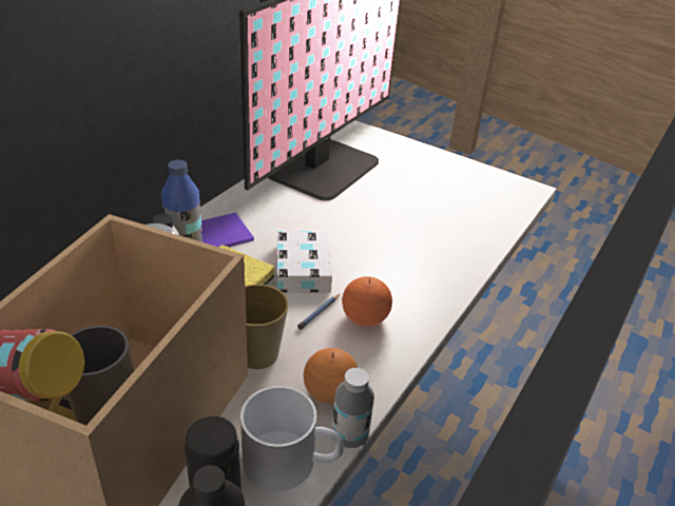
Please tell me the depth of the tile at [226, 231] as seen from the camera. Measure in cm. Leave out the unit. 123.2
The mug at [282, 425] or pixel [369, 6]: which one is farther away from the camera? pixel [369, 6]
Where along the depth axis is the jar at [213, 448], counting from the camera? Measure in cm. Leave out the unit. 73.6
